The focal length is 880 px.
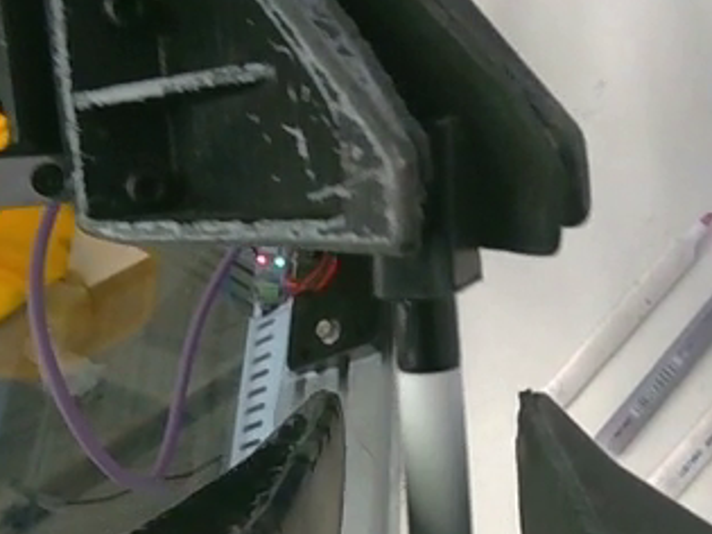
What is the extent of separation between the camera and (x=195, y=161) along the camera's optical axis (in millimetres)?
142

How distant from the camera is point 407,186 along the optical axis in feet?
0.333

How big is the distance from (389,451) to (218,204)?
310mm

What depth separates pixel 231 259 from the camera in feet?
1.929

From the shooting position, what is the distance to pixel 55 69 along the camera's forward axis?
0.498 ft

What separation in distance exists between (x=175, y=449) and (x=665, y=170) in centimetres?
33.5

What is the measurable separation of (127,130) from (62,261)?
0.651 meters

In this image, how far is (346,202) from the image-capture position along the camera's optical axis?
107 millimetres

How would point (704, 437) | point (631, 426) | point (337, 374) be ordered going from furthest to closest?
point (337, 374), point (631, 426), point (704, 437)

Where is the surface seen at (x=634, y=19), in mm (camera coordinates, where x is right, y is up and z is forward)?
(145, 129, 452)

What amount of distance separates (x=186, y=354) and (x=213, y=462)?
0.082 metres

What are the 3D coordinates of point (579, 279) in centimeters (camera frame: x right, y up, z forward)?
(10.3, -0.6, 39.6)

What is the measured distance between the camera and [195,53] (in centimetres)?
13.8

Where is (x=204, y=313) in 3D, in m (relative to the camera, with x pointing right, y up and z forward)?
(-0.096, -0.030, 0.578)

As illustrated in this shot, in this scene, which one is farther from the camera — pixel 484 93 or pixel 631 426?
pixel 631 426

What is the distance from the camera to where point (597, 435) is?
1.123 ft

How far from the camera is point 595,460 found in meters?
0.107

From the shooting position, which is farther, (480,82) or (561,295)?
(561,295)

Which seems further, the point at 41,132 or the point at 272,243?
the point at 41,132

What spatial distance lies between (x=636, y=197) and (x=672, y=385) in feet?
0.326

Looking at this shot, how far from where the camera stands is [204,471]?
1.707ft

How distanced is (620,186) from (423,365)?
1.034ft

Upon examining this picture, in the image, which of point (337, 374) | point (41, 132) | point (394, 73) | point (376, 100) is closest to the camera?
point (376, 100)
